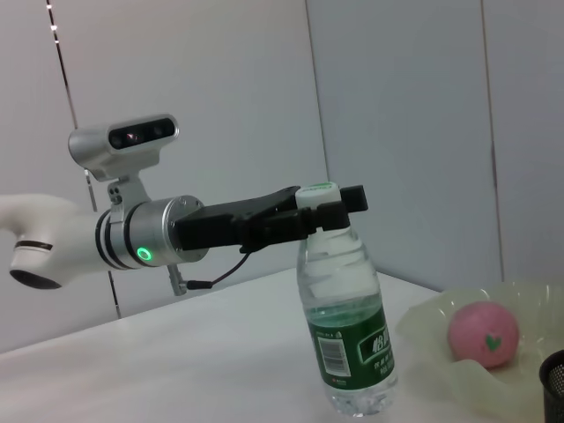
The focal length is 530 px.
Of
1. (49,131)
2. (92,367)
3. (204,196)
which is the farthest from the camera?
(204,196)

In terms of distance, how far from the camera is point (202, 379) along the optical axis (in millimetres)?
598

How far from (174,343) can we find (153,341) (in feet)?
0.113

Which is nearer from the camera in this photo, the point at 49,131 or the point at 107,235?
the point at 107,235

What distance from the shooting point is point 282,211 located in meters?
0.412

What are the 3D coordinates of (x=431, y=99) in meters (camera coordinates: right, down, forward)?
(0.184, -0.146, 0.688)

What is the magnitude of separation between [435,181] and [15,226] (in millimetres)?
502

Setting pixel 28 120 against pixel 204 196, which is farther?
pixel 204 196

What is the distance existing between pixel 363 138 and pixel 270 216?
0.483m

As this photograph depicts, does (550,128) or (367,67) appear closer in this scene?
(550,128)

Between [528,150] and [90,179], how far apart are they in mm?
606

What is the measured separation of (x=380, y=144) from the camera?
815 mm

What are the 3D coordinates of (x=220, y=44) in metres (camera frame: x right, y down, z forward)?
(-0.108, -0.271, 0.864)

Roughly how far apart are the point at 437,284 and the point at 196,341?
34.6cm

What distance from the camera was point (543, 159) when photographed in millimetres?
556

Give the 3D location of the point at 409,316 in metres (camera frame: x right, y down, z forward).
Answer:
(0.125, 0.107, 0.549)

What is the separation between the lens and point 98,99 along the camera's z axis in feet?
2.615

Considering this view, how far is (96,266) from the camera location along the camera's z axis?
1.569ft

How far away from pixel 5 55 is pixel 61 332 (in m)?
0.403

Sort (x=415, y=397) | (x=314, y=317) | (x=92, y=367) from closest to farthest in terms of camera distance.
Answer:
(x=314, y=317) → (x=415, y=397) → (x=92, y=367)

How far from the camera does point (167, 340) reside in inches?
28.52

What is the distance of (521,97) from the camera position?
1.849 feet

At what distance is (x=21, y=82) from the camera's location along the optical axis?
744mm
